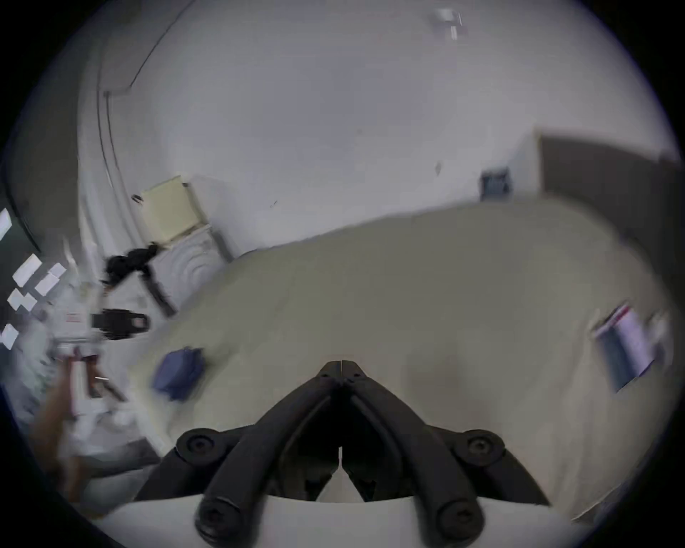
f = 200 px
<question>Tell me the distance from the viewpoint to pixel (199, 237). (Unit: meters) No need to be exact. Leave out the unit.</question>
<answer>1.14</answer>
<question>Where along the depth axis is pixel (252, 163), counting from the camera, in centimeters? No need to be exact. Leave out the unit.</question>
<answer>82</answer>
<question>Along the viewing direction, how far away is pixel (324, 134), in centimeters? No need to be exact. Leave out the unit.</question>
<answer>69</answer>
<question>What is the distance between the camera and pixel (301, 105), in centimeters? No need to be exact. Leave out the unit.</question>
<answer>64</answer>
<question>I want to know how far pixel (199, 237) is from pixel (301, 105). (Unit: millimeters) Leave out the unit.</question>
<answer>1041</answer>
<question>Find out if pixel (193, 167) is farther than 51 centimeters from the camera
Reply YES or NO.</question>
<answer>YES</answer>
